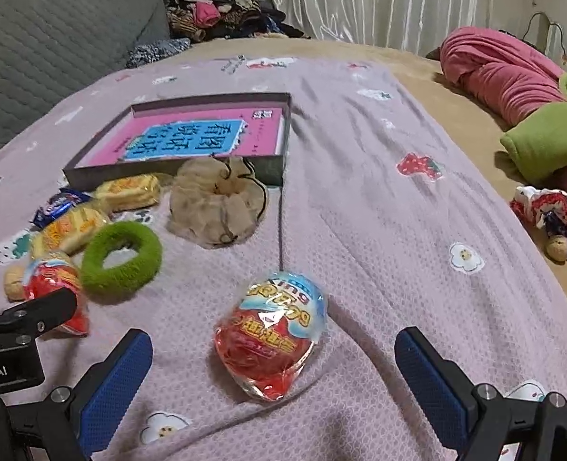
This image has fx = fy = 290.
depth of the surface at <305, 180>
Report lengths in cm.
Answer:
roughly 30.5 cm
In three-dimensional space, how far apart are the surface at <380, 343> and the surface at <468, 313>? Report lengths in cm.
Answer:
roughly 7.6 cm
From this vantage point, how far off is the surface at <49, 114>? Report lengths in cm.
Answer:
roughly 57.9 cm
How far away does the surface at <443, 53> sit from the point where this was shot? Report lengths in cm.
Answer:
roughly 70.3 cm
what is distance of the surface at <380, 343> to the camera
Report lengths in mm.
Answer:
roughly 165 mm
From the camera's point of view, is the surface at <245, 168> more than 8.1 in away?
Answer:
yes
